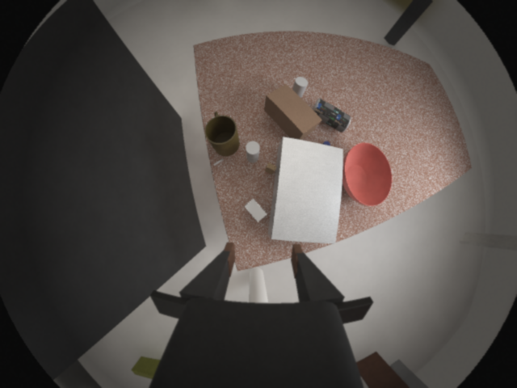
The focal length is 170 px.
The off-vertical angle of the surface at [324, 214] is 90°.
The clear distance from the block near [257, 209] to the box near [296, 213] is 1.3 centimetres.
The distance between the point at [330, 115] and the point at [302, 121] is 11.7 centimetres.
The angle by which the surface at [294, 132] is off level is 90°.
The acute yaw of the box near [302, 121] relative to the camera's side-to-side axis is 51°.
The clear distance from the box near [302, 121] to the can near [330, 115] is 2.4 centimetres.
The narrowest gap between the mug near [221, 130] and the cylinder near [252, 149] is 3.3 centimetres.
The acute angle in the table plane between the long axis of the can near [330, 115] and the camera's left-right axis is 26°.
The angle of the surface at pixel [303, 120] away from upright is 90°.
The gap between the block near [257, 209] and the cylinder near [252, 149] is 10.5 centimetres.
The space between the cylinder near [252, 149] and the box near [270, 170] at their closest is 3.3 centimetres.
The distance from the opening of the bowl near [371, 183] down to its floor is 7.8 centimetres.
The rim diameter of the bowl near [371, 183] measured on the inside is 18.3 centimetres.
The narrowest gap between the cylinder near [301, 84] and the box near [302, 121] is 2.8 centimetres.
